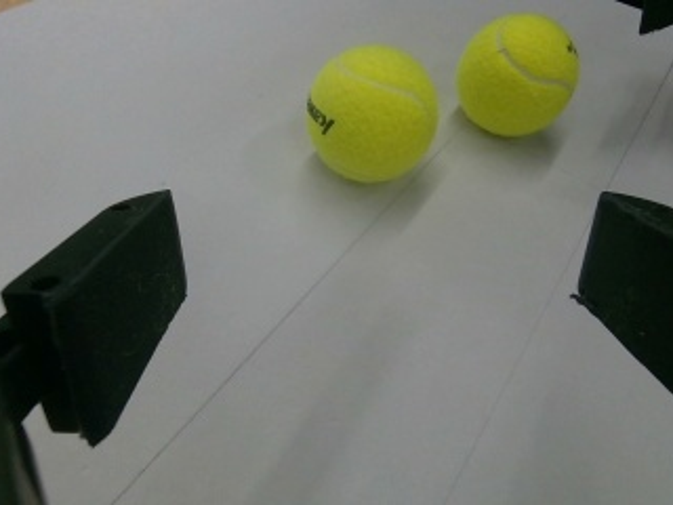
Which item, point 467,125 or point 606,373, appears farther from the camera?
point 467,125

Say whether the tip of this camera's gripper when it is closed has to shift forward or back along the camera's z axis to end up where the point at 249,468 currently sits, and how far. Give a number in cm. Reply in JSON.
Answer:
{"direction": "forward", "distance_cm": 5.6}

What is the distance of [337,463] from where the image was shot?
166 millimetres

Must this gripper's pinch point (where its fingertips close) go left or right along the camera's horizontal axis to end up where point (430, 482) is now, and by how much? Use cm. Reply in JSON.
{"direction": "right", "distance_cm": 2.6}

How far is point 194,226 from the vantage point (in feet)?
0.735

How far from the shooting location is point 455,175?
0.848 ft

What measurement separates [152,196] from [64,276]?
0.094 feet

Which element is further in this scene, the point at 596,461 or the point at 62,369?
the point at 596,461

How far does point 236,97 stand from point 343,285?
0.484 feet

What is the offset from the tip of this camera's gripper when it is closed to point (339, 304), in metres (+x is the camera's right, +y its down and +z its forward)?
(-0.007, 0.028, 0.098)

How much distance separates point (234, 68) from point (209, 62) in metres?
0.018

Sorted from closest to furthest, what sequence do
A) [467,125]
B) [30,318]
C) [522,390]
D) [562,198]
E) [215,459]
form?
[30,318] < [215,459] < [522,390] < [562,198] < [467,125]

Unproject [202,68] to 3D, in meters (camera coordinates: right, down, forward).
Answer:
(-0.086, -0.119, 0.298)

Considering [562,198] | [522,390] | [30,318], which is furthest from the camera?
[562,198]

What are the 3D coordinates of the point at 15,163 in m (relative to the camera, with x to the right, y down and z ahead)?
(-0.165, -0.046, 0.239)

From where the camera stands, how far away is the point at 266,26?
0.334m

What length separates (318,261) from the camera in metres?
0.217

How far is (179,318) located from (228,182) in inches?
3.20

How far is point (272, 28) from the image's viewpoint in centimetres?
33.2

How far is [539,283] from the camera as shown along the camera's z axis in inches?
8.63

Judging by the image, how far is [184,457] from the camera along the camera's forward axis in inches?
6.46

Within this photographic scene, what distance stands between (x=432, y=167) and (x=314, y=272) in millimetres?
99

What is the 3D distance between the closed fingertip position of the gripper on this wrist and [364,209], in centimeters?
13.3

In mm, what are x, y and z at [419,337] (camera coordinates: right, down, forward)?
(36, 37, 198)

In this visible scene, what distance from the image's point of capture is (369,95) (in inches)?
7.88

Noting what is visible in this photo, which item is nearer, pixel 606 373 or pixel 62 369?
pixel 62 369

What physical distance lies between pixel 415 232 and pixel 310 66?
5.92 inches
